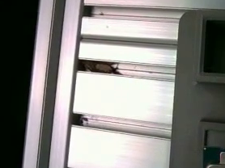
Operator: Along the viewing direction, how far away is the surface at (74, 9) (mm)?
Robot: 225
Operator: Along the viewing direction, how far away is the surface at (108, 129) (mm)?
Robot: 222
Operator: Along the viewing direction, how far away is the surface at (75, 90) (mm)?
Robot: 229
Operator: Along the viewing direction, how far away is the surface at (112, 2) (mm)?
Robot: 221
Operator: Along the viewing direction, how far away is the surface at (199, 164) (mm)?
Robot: 191
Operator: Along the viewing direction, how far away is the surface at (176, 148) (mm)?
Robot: 197
